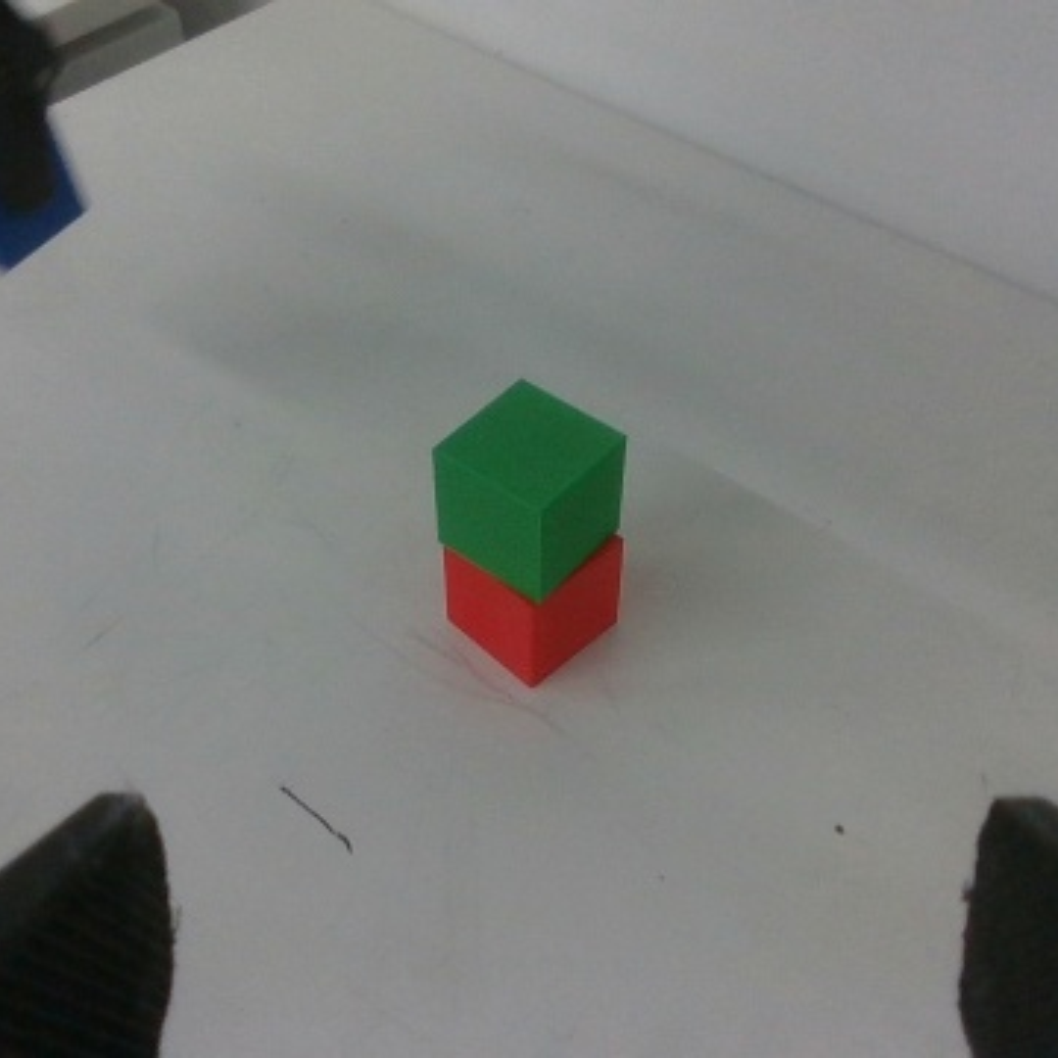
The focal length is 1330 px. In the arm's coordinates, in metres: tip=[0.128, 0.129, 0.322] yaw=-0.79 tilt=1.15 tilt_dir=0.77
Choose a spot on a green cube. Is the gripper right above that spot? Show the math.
Green cube: at (533, 459)
Spot straight below the gripper: below the picture
Gap right in the picture ≈ 0.006 m
Gap up in the picture ≈ 0.281 m
Picture right, in the arm's axes = (cos(yaw), sin(yaw)) = (cos(-0.79), sin(-0.79)) = (0.704, -0.710)
Picture up, in the arm's axes = (-sin(yaw), cos(yaw)) = (0.710, 0.704)
Move = gap right · picture right + gap up · picture up = 0.006 · (0.704, -0.710) + 0.281 · (0.710, 0.704) = (0.204, 0.194) m
Target = tip + move = (0.128, 0.129) + (0.204, 0.194) = (0.332, 0.323) m
Distance to move = √(0.204² + 0.194²) = 0.282 m
Lined up (within 0.02 m)? 0.282 ≥ 0.02, so no
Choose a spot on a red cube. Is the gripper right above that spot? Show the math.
Red cube: at (533, 636)
Spot straight below the gripper: below the picture
Gap right in the picture ≈ 0.009 m
Gap up in the picture ≈ 0.267 m
Picture right, in the arm's axes = (cos(yaw), sin(yaw)) = (cos(-0.79), sin(-0.79)) = (0.704, -0.710)
Picture up, in the arm's axes = (-sin(yaw), cos(yaw)) = (0.710, 0.704)
Move = gap right · picture right + gap up · picture up = 0.009 · (0.704, -0.710) + 0.267 · (0.710, 0.704) = (0.196, 0.182) m
Target = tip + move = (0.128, 0.129) + (0.196, 0.182) = (0.324, 0.311) m
Distance to move = √(0.196² + 0.182²) = 0.267 m
Lined up (within 0.02 m)? 0.267 ≥ 0.02, so no
